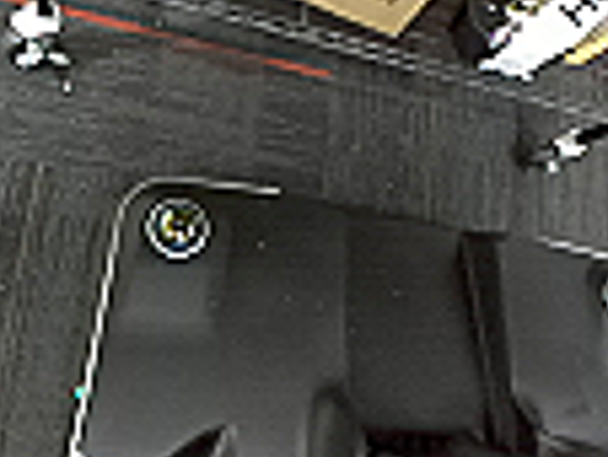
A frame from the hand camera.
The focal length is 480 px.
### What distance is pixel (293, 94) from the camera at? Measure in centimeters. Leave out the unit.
83.4

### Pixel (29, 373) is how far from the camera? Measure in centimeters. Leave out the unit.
62.4

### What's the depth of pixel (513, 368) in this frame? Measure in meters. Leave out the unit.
0.523

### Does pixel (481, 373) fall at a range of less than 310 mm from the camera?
no

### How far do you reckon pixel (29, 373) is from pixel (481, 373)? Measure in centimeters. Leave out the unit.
57.0

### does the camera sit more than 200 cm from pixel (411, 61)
no

